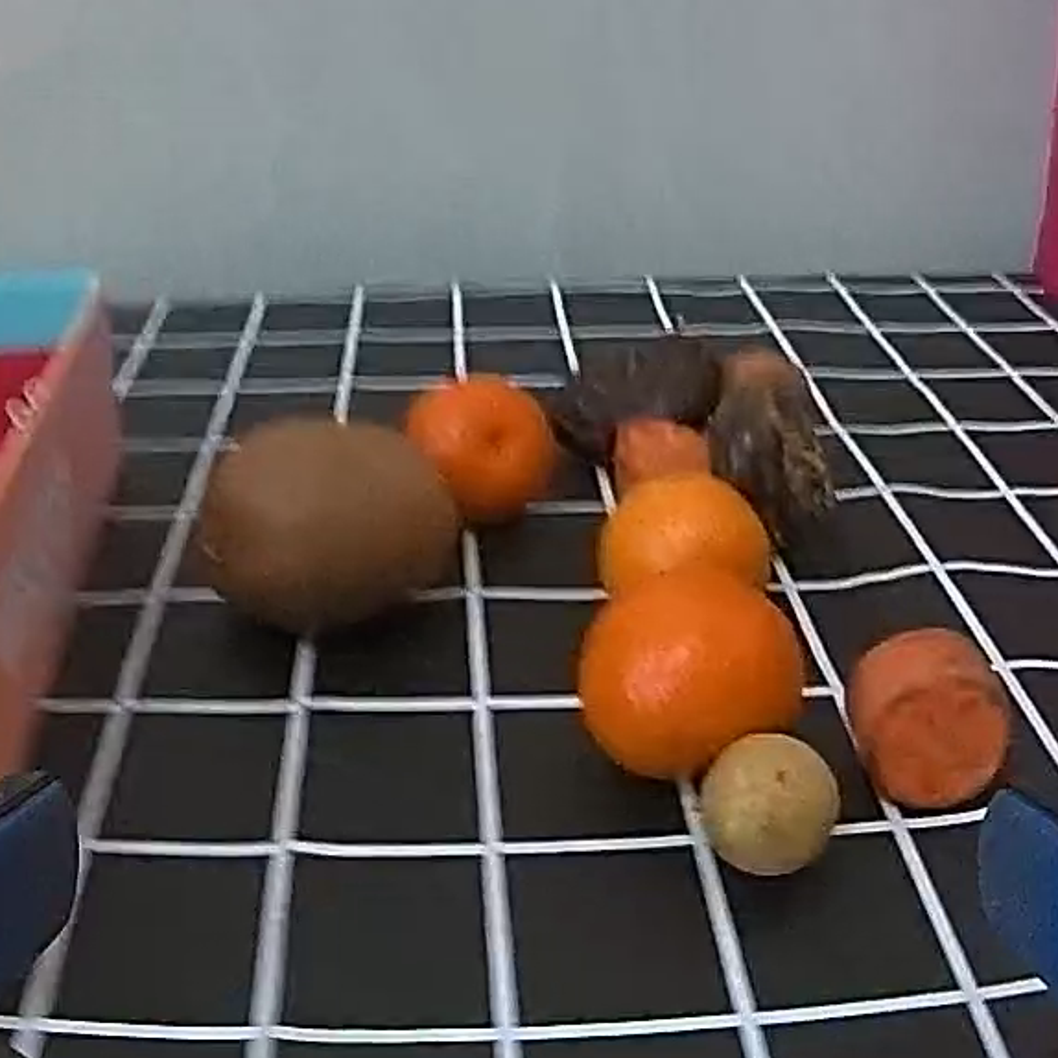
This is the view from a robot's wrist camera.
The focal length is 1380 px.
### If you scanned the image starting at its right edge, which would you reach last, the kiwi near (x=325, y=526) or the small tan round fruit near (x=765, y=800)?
the kiwi

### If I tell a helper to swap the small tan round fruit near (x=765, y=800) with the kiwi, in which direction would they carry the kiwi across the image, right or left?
right

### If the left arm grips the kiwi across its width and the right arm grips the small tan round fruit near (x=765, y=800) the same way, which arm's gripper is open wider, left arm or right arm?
left arm

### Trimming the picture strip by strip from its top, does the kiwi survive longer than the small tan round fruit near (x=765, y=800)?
no

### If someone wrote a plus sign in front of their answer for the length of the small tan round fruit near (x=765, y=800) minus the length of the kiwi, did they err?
yes

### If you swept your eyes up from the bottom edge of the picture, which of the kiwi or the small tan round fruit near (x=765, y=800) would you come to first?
the small tan round fruit

